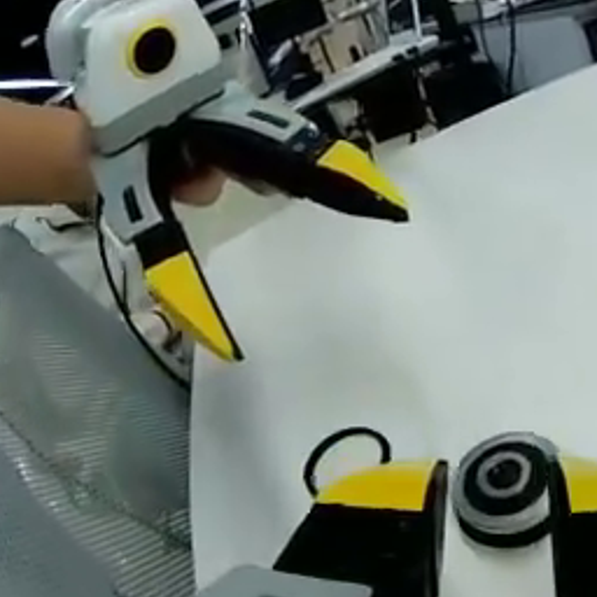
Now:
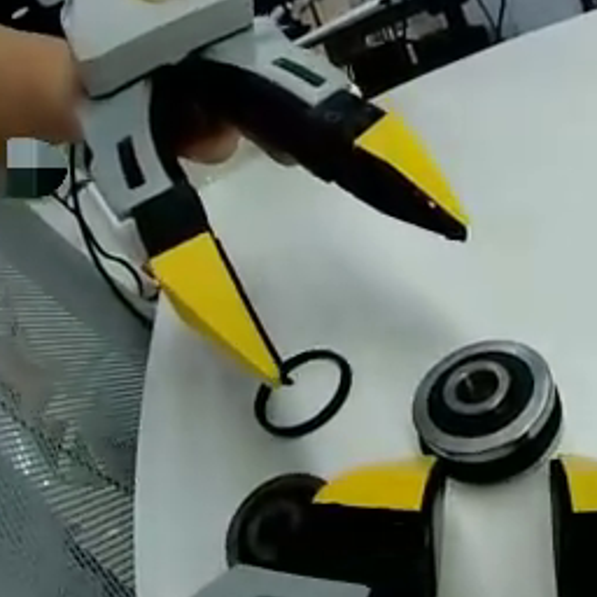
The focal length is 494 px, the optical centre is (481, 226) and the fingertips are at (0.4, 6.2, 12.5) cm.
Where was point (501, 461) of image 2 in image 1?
[525, 532]
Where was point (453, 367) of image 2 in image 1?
[483, 455]
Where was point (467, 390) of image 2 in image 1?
[495, 475]
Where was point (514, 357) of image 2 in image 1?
[532, 447]
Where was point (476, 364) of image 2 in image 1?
[503, 455]
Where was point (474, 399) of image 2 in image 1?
[502, 484]
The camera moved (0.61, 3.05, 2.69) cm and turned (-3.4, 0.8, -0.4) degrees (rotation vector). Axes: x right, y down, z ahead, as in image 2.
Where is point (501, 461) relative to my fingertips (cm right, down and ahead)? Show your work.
Match in image 1: (525, 532)
Lens distortion: too large to triangulate
Depth ~ 11.9 cm
Right of the camera ~ 0.5 cm
Down from the camera ~ 6.2 cm
Offset = (right, down, depth) - fingertips = (0.5, 6.2, 11.9) - (0.4, 6.2, 12.5) = (0.1, 0.0, -0.6) cm
Would closing now pinch that exact spot? yes
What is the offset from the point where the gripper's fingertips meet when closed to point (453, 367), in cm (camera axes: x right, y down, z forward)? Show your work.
Match in image 1: (483, 455)
Lens distortion: too large to triangulate
Depth ~ 14.4 cm
Right of the camera = (x - centre x) * depth / focal length = (453 - 481) * 14.4 / 494 = -0.8 cm
Down from the camera = (y - centre y) * depth / focal length = (367 - 226) * 14.4 / 494 = 4.1 cm
Offset = (right, down, depth) - fingertips = (-0.8, 4.1, 14.4) - (0.4, 6.2, 12.5) = (-1.2, -2.1, 1.9) cm
Would closing now pinch that exact spot? no
